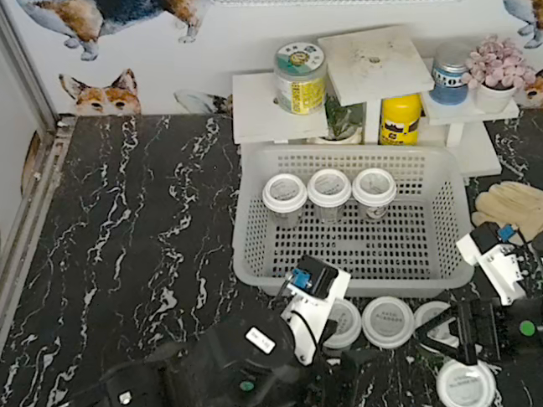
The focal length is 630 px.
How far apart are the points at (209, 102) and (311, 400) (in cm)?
79.0
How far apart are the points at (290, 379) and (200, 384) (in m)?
0.107
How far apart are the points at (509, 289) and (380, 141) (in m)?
0.516
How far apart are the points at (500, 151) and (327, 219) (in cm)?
37.2
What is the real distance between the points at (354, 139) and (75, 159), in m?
0.527
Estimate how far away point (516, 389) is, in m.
0.886
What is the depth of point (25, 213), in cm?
114.7
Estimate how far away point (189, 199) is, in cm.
111.0
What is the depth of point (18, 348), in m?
0.936
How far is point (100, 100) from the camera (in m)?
1.247
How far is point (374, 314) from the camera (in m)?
0.884
